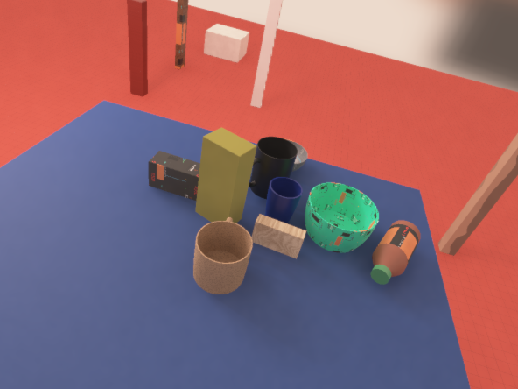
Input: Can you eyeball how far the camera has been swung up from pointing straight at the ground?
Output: 51°
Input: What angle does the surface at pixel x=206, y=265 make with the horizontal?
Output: 90°
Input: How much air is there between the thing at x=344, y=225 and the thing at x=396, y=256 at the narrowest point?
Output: 0.8 inches
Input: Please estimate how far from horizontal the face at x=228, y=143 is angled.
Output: 0°
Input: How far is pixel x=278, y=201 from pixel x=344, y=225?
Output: 6.2 inches
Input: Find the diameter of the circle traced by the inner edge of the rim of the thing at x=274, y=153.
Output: 3.1 inches
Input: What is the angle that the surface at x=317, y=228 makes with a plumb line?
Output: 6°
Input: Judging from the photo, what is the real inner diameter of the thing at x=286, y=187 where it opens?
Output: 2.2 inches
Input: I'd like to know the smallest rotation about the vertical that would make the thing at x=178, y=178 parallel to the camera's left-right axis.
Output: 15°
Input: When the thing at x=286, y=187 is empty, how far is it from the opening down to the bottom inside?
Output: 2.7 inches
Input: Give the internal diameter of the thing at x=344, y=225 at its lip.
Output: 5.0 inches
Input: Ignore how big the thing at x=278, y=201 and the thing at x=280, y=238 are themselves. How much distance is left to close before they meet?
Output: 1.3 inches
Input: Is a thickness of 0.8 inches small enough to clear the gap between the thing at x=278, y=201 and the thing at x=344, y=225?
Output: nope
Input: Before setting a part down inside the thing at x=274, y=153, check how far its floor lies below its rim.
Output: 3.8 inches
